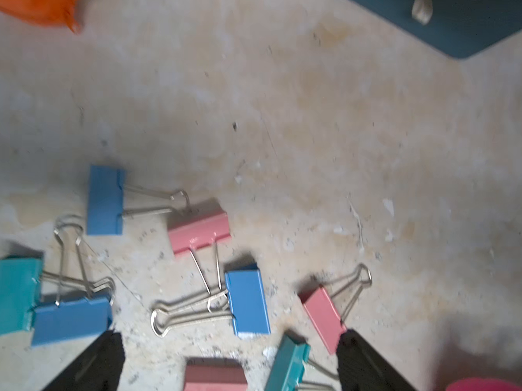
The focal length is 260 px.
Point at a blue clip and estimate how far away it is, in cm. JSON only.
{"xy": [242, 280], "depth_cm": 21.9}
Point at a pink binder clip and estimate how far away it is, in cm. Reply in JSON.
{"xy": [213, 383], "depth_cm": 20.9}
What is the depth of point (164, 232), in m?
0.23
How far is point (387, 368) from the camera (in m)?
0.08
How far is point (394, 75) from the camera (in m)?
0.29
